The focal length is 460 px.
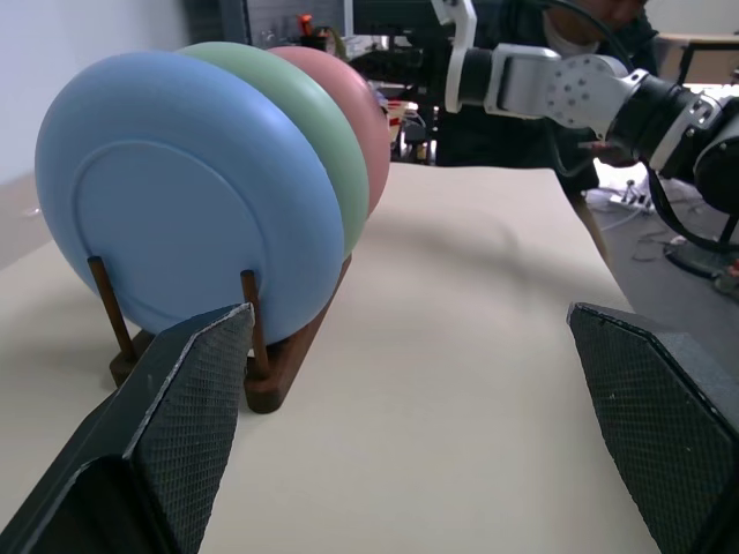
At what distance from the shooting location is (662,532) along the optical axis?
0.070 meters

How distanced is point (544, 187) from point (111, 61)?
1.853 feet

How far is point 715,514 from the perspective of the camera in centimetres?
6.1

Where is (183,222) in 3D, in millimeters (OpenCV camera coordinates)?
(-98, -30, 237)

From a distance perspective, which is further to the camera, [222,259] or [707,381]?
[222,259]

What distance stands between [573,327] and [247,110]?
0.172 metres

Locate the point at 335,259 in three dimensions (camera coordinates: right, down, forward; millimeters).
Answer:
(-20, -11, 258)

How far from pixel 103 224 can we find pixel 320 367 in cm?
16.3

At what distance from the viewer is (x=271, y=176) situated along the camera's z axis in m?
0.217

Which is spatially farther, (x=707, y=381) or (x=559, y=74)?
(x=559, y=74)

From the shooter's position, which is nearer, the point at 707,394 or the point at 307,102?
the point at 707,394

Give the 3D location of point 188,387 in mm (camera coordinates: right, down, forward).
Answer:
(-28, 17, 70)

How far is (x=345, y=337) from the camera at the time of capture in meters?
0.351

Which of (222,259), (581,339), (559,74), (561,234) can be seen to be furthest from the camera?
(561,234)

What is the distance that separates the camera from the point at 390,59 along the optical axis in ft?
1.374

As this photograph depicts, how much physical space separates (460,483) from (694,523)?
0.637 feet

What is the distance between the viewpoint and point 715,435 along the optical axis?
6.0 centimetres

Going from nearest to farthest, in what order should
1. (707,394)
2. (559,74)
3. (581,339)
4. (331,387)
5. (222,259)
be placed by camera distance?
(707,394) < (581,339) < (222,259) < (331,387) < (559,74)

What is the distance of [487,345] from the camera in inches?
13.53

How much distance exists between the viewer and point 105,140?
0.222 m

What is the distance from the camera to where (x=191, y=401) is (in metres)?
0.070

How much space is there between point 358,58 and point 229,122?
269 millimetres
